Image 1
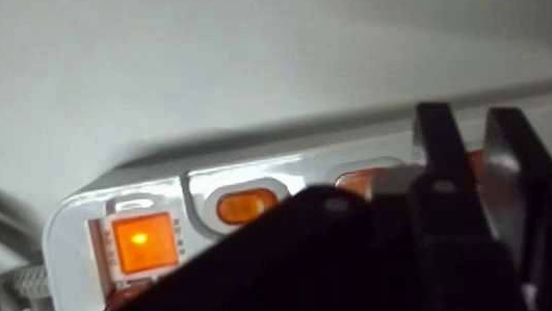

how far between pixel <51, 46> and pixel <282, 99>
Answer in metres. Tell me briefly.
Pixel <51, 46> and pixel <282, 99> are 0.095 m apart.
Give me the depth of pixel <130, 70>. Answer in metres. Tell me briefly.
The camera sees pixel <130, 70> at a depth of 0.306 m.
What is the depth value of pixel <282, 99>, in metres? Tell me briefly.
Pixel <282, 99> lies at roughly 0.299 m from the camera.
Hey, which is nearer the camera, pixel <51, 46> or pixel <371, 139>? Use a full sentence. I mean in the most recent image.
Between pixel <51, 46> and pixel <371, 139>, the lens is nearest to pixel <371, 139>.
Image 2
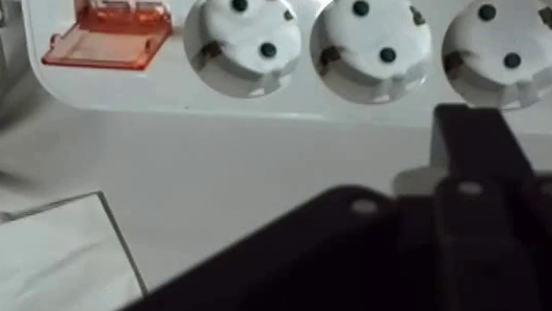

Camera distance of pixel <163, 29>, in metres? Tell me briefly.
The z-distance from the camera to pixel <163, 29> is 0.248 m.
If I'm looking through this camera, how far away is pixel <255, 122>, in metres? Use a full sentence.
The estimated depth of pixel <255, 122> from the camera is 0.304 m.
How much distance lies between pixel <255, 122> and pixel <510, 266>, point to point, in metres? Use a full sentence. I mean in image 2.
Pixel <510, 266> lies at a distance from pixel <255, 122> of about 0.210 m.
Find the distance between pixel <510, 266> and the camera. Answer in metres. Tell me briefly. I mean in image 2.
Pixel <510, 266> lies at roughly 0.099 m from the camera.
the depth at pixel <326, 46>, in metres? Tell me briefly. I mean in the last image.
The photo places pixel <326, 46> at a depth of 0.257 m.
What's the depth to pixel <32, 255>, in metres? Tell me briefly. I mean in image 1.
The distance from the camera to pixel <32, 255> is 0.327 m.
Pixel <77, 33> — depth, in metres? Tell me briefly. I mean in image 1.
The photo places pixel <77, 33> at a depth of 0.306 m.
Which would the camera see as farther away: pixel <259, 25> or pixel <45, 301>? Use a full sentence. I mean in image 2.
Depth comparison of pixel <259, 25> and pixel <45, 301>: the farther is pixel <45, 301>.
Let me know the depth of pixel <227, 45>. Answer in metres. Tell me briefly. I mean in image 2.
The camera sees pixel <227, 45> at a depth of 0.266 m.
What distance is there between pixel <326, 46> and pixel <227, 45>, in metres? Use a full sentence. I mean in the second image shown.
In the real scene, pixel <326, 46> and pixel <227, 45> are separated by 0.035 m, point to point.
